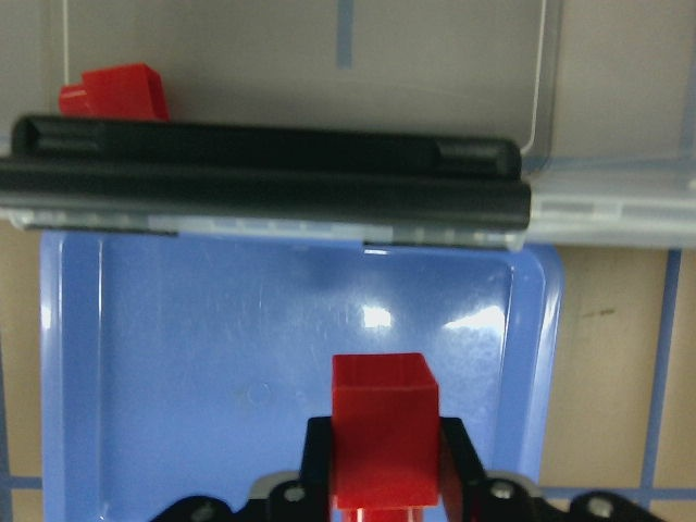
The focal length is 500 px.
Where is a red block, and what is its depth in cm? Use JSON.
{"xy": [385, 418], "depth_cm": 14.3}
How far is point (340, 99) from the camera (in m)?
0.332
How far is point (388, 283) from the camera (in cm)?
35.4
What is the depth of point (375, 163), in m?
0.174
